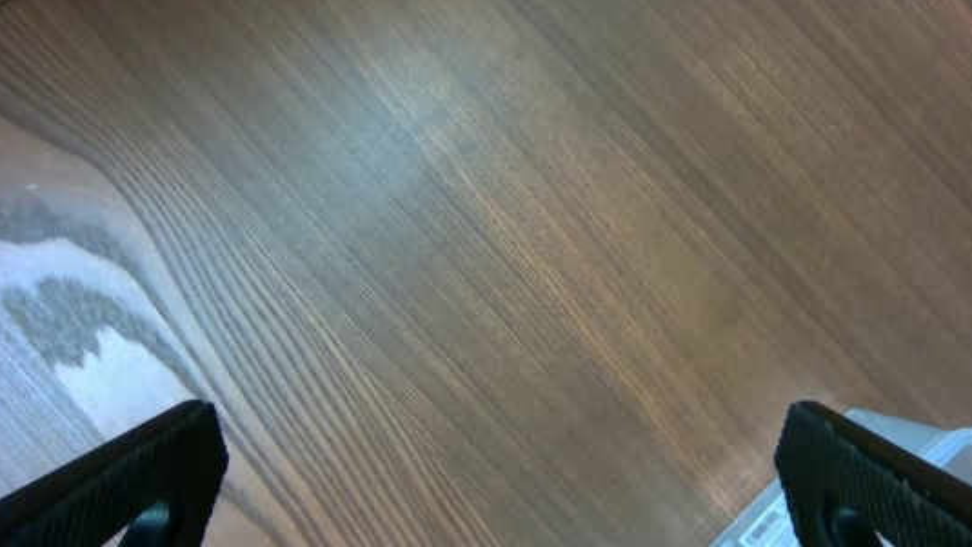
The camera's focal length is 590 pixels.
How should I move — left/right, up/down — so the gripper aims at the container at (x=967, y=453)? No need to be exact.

right by 25 cm and down by 18 cm

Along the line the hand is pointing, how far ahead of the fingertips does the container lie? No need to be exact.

16 cm

